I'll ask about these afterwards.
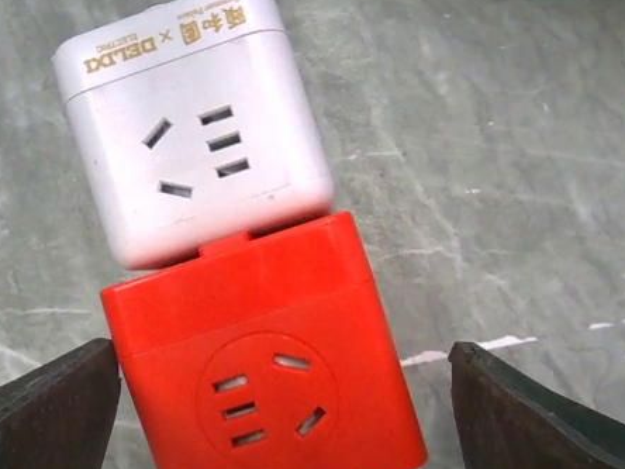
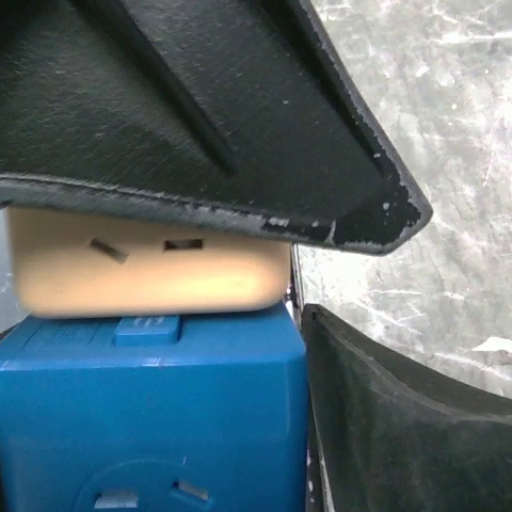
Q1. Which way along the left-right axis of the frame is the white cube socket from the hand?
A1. Left

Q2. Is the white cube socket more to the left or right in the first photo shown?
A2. Left

